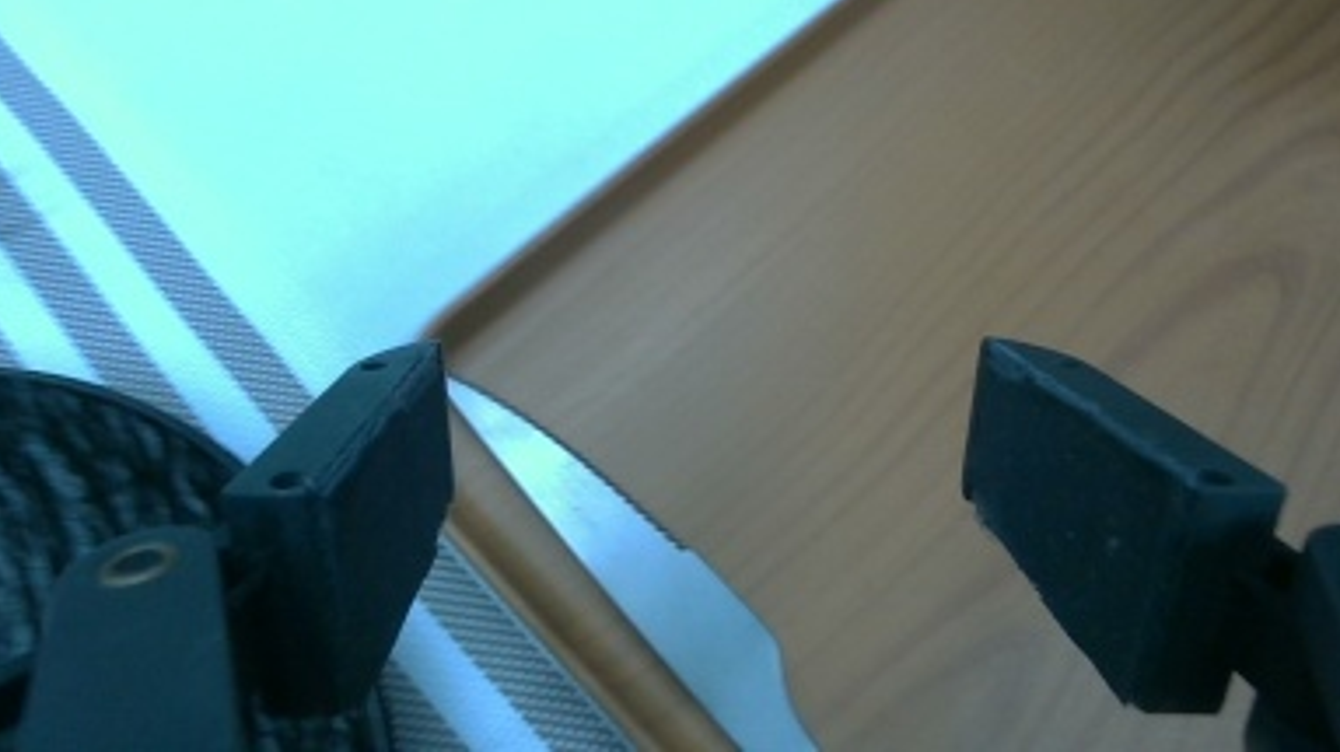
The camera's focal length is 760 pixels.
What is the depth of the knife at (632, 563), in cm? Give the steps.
True span: about 1.8 cm
Edges: (603, 589), (666, 533)
Apparent span = sqrt((666 - 603)^2 + (589 - 533)^2) = 84 px
Depth = focal length * true span / apparent span = 760 * 1.8 / 84 = 16.3 cm
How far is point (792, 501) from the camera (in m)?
0.175
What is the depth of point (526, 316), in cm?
19.2
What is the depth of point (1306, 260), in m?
0.212
